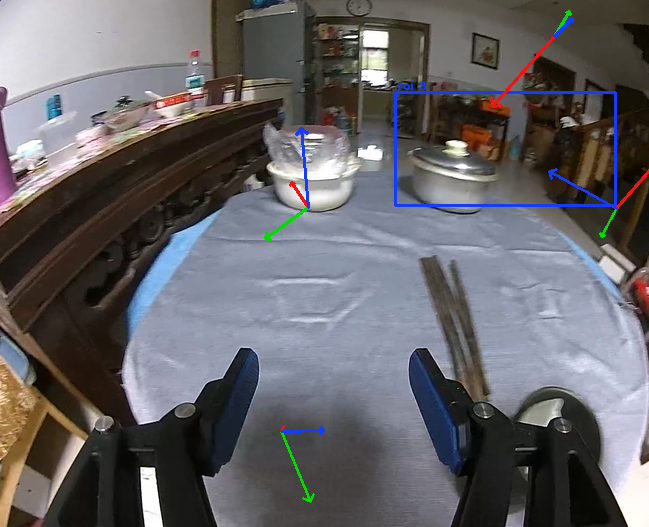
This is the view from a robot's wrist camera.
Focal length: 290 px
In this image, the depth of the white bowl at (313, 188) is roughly 51.9 cm.
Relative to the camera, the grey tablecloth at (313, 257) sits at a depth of 43.6 cm.
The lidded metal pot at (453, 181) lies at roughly 52.8 cm from the camera.
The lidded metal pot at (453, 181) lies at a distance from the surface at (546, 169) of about 453.9 cm.
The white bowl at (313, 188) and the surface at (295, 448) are 42.6 cm apart.
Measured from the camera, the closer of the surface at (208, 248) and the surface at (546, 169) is the surface at (208, 248).
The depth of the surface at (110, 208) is 31.5 cm.
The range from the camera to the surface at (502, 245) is 47.4 cm.
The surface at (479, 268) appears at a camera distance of 41.4 cm.
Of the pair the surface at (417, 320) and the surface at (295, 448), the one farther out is the surface at (417, 320).
